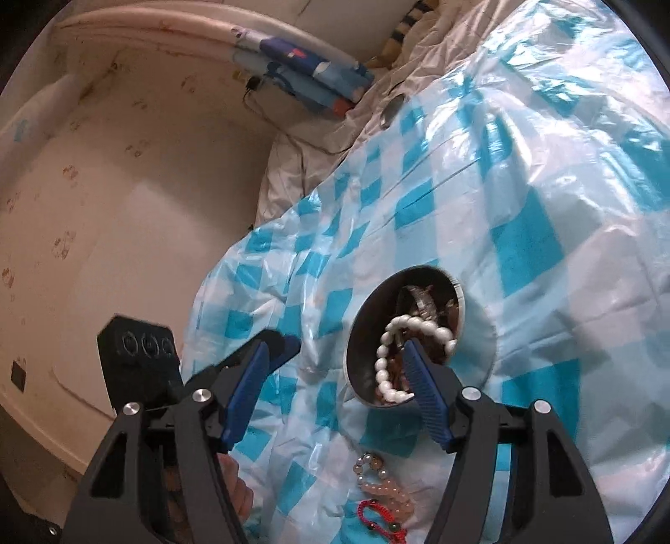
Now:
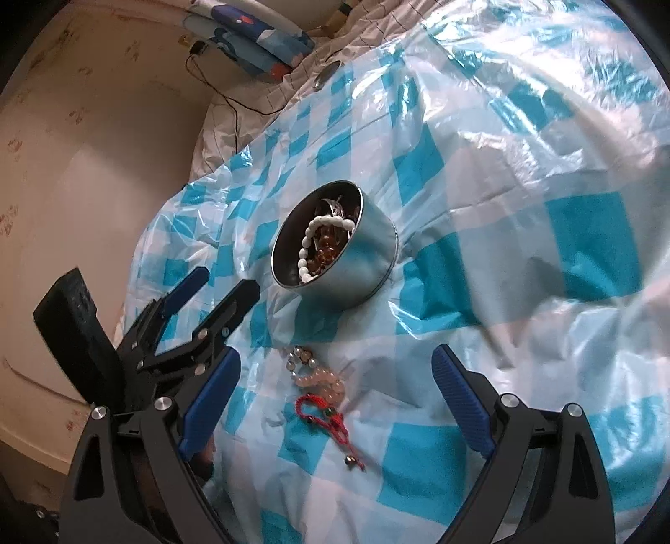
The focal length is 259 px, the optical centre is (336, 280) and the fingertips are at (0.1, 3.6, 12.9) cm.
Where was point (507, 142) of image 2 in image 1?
[640, 227]
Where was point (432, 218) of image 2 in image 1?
[548, 333]
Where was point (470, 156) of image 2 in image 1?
[598, 246]
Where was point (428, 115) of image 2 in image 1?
[532, 173]
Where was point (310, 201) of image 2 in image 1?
[392, 285]
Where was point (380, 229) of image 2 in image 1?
[477, 331]
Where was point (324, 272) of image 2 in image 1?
[409, 397]
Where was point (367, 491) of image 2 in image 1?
out of view
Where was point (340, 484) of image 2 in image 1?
out of view
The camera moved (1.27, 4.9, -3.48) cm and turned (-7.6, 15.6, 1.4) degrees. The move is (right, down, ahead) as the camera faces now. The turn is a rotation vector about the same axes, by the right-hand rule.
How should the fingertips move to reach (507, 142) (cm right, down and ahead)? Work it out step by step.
In image 1: (640, 227)
Lens distortion: too large to triangulate
Depth ≈ 11.5 cm
Right of the camera ≈ 10.5 cm
Down from the camera ≈ -8.5 cm
From the fingertips = (right, down, depth) - fingertips = (10.5, -8.5, 11.5) - (0.1, 3.6, 12.9) = (10.4, -12.1, -1.4) cm
Between the fingers? no
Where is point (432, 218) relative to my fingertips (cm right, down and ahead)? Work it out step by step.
In image 1: (548, 333)
Lens distortion: too large to triangulate
Depth ≈ 15.4 cm
Right of the camera ≈ 6.2 cm
Down from the camera ≈ -4.0 cm
From the fingertips = (right, down, depth) - fingertips = (6.2, -4.0, 15.4) - (0.1, 3.6, 12.9) = (6.1, -7.6, 2.5) cm
Between the fingers? no
